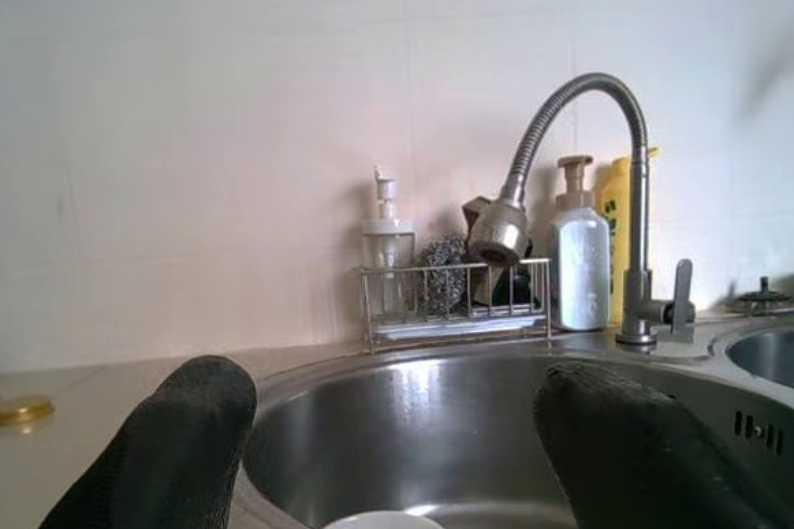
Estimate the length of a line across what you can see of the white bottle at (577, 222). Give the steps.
True size ≈ 18.5 cm
Edges: (575, 156), (581, 329)
Size in the image = √((581 - 575)² + (329 - 156)²) = 173 px
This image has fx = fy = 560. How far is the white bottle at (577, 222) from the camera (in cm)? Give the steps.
Depth = focal length · true size / size in the image = 560 · 18.5 / 173 = 59.9 cm
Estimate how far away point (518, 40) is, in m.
0.609
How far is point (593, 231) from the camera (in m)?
0.583
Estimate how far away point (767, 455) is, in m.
0.380
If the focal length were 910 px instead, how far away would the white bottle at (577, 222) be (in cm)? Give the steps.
Depth = focal length · true size / size in the image = 910 · 18.5 / 173 = 97.3 cm
